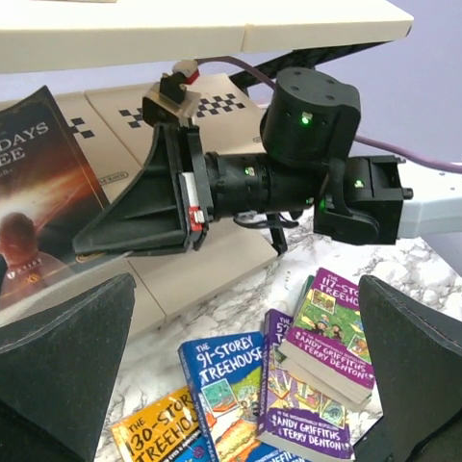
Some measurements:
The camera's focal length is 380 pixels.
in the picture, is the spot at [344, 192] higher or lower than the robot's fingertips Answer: higher
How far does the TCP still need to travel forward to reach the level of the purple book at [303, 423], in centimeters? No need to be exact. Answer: about 4 centimeters
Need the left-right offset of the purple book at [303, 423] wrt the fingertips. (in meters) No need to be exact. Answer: 0.06 meters to the right
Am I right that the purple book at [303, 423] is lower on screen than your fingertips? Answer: yes
